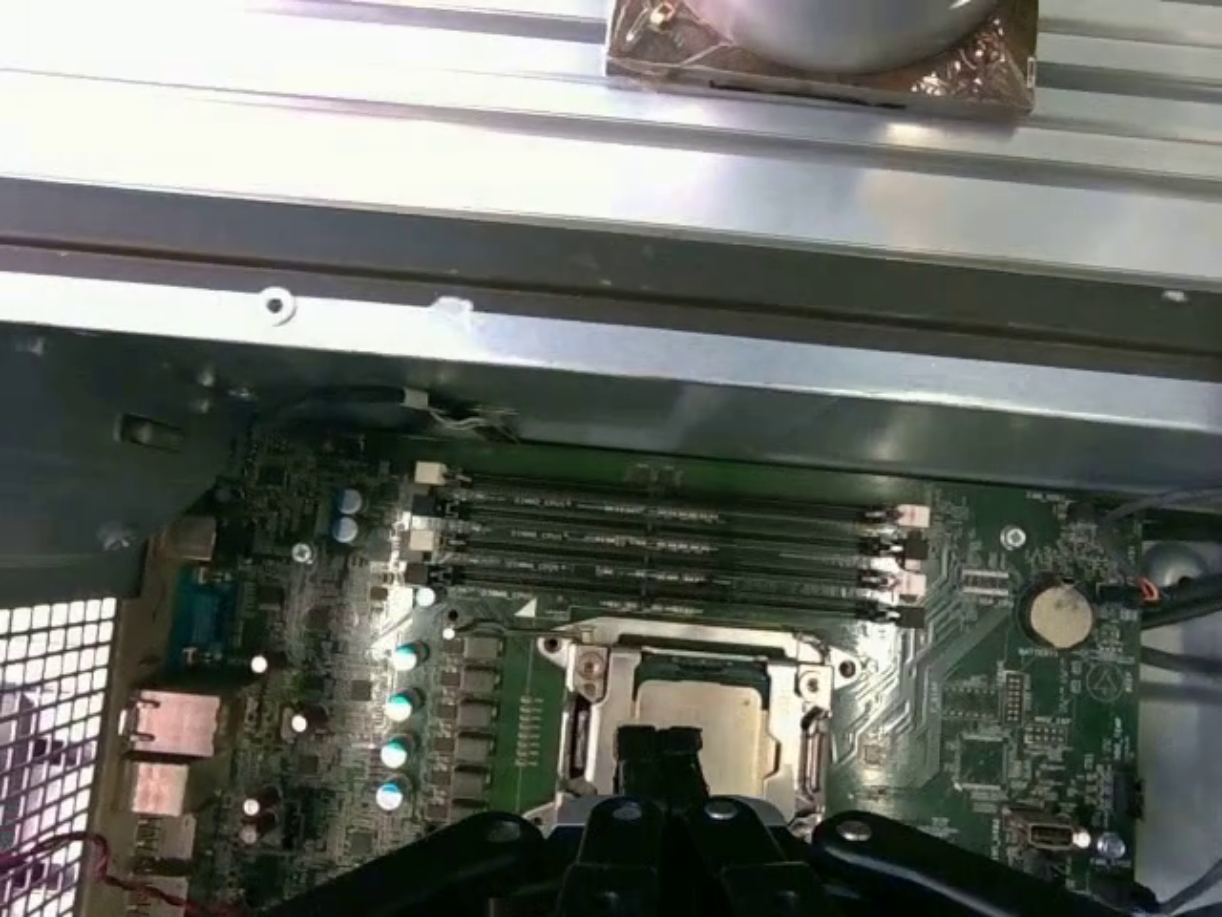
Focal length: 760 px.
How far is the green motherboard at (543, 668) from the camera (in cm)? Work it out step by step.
True span ~ 30.5 cm
Edges: (167, 668), (1137, 668)
Apparent span = 1137 - 167 = 970 px
Depth = focal length * true span / apparent span = 760 * 30.5 / 970 = 23.9 cm
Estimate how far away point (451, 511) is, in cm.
23.0
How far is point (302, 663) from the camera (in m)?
0.238
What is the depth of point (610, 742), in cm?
22.8
